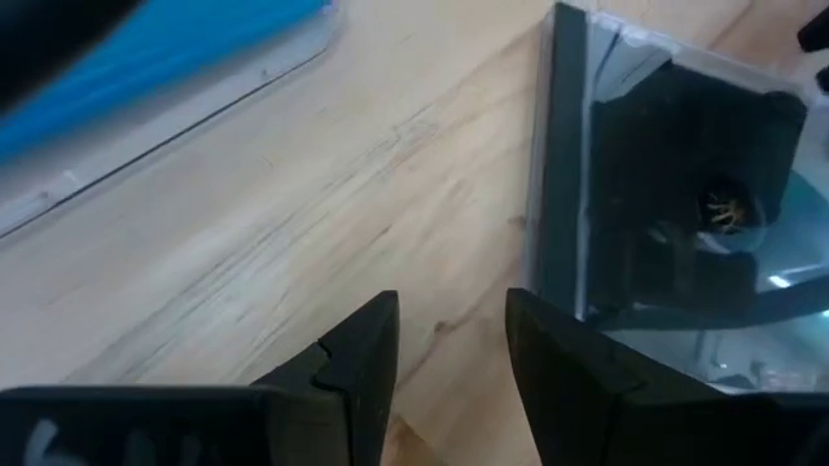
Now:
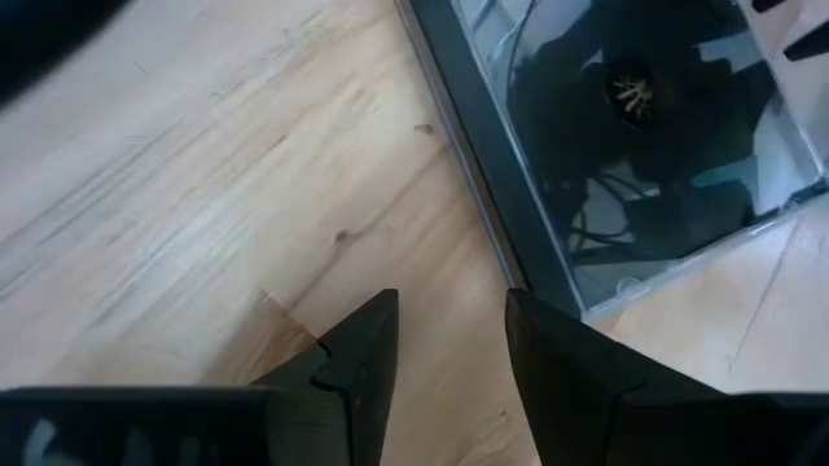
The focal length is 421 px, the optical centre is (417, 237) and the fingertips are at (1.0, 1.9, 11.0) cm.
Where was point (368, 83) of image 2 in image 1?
[467, 176]
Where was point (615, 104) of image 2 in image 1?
[704, 212]
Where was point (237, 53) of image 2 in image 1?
[350, 149]
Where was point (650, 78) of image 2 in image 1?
[745, 201]
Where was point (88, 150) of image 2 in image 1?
[219, 237]
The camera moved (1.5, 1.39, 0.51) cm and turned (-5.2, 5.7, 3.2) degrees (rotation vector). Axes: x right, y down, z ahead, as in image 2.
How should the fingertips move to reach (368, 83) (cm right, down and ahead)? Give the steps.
Same point in image 1: (467, 176)
Lens distortion: small
Without the rotation = (467, 176) rotated by (5.2, -5.7, -3.2) degrees = (421, 135)
Disparity in x = 421 − 368 = 53 px
Pixels from centre = 421 − 417 = 4 px
Depth = (focal length × move right − pixels from centre × move ahead) ÷ disparity = (421 × 1.5 − 4 × 0.51) ÷ 53 = (631.5 − 2.04) ÷ 53 = 629.46 ÷ 53 = 11.9 cm
Right of the camera = (x − centre x) × depth ÷ focal length = (368 − 417) × 11.9 ÷ 421 = -1.4 cm
Down from the camera = (y − centre y) × depth ÷ focal length = (83 − 237) × 11.9 ÷ 421 = -4.4 cm
From the fingertips = (right, down, depth) − fingertips = (-1.4, -4.4, 11.9) − (1.0, 1.9, 11.0) = (-2.4, -6.3, 0.9) cm
Between the fingers? no
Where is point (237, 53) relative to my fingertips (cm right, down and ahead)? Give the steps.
Same point in image 1: (350, 149)
Lens distortion: small
Without the rotation = (350, 149) rotated by (5.2, -5.7, -3.2) degrees = (298, 111)
Disparity in x = 298 − 237 = 61 px
Pixels from centre = 298 − 417 = -119 px
Depth = (focal length × move right − pixels from centre × move ahead) ÷ disparity = (421 × 1.5 − (-119) × 0.51) ÷ 61 = (631.5 − (-60.69)) ÷ 61 = 692.19 ÷ 61 = 11.3 cm
Right of the camera = (x − centre x) × depth ÷ focal length = (237 − 417) × 11.3 ÷ 421 = -4.8 cm
Down from the camera = (y − centre y) × depth ÷ focal length = (53 − 237) × 11.3 ÷ 421 = -4.9 cm
From the fingertips = (right, down, depth) − fingertips = (-4.8, -4.9, 11.3) − (1.0, 1.9, 11.0) = (-5.8, -6.8, 0.3) cm
Between the fingers? no
